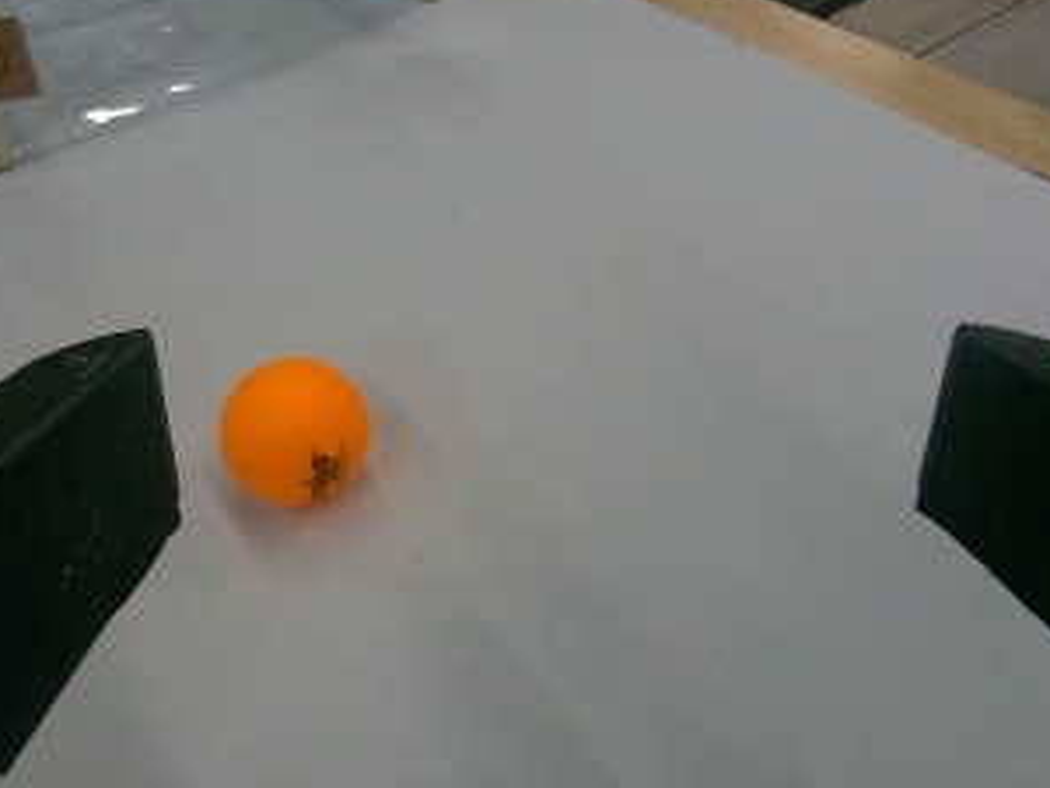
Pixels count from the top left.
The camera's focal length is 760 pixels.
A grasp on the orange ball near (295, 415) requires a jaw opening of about 3.8 centimeters.
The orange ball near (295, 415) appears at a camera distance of 19.4 centimeters.
